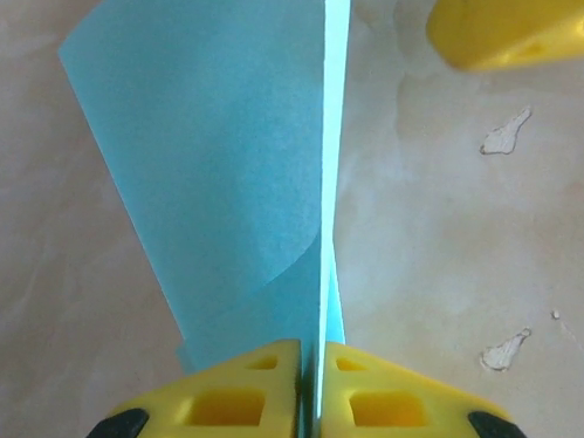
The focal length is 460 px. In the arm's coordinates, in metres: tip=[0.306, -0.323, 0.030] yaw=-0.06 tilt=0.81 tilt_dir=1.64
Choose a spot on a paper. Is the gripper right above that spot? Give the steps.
Paper: pixel (218, 144)
Spot straight below the gripper: (316, 364)
Error right in the image ~ -0.026 m
Error up in the image ~ 0.057 m
Image right, in the arm's axes = (cos(yaw), sin(yaw)) = (cos(-0.06), sin(-0.06)) = (0.998, -0.060)
Image up, in the arm's axes = (-sin(yaw), cos(yaw)) = (0.060, 0.998)
Move = error right * image right + error up * image up = -0.026 * (0.998, -0.060) + 0.057 * (0.060, 0.998) = (-0.023, 0.058) m
Target = tip + move = (0.306, -0.323) + (-0.023, 0.058) = (0.283, -0.265) m
Length of the move = sqrt((-0.023)**2 + 0.058**2) = 0.062 m
Lined up (within 0.02 m)? 0.062 >= 0.02, so no
